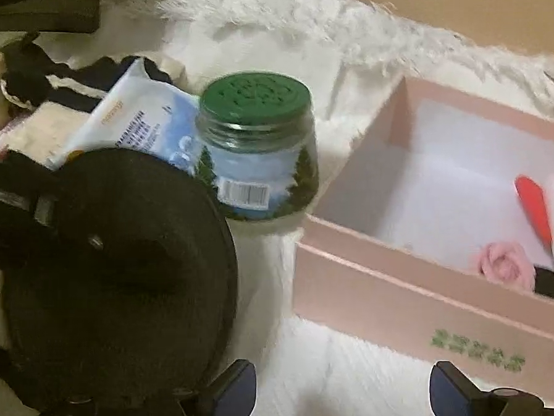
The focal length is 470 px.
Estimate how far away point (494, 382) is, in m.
0.232
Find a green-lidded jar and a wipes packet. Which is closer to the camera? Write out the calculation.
Green-lidded jar: at (254, 143), depth ≈ 24.4 cm
Wipes packet: at (148, 115), depth ≈ 28.5 cm
Compare the depths: 24.4 < 28.5
Closer: green-lidded jar
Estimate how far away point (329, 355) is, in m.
0.234
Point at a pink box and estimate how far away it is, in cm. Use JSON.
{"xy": [422, 193], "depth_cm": 33.9}
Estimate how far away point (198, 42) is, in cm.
36.6
